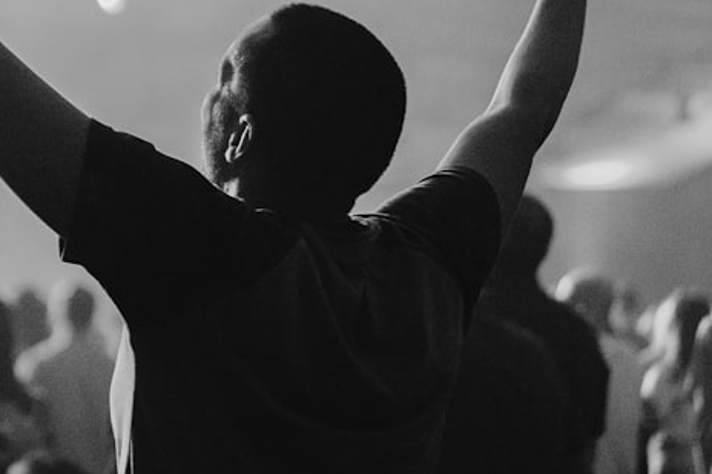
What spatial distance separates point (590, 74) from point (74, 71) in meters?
5.67

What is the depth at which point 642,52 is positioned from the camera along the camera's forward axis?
15194 millimetres

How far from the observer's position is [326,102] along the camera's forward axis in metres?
1.34

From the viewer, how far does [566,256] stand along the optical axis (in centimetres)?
1639

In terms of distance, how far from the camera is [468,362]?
3.05m

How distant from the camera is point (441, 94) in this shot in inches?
650

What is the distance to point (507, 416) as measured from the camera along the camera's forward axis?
118 inches

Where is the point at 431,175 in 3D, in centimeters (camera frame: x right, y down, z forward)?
(8, -6, 155)

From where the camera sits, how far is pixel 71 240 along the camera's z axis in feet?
3.81

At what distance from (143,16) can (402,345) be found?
1475 centimetres

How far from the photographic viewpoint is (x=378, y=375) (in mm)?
1320

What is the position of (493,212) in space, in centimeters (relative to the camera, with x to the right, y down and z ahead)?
(13, -2, 149)

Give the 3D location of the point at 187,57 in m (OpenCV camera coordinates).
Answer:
(-1.84, -1.96, 16.70)

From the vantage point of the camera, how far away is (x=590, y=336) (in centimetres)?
368

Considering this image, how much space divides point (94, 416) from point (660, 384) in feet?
7.98

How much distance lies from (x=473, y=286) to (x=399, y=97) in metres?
0.20

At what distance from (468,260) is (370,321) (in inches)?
6.7

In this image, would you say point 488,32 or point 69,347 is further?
point 488,32

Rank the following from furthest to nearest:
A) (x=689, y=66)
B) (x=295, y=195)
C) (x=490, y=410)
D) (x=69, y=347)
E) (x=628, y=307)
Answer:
(x=689, y=66)
(x=628, y=307)
(x=69, y=347)
(x=490, y=410)
(x=295, y=195)

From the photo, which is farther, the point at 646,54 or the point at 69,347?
the point at 646,54

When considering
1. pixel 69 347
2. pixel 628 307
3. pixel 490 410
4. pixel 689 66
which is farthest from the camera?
pixel 689 66

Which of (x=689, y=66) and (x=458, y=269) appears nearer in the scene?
(x=458, y=269)

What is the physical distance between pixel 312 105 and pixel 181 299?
0.23 m
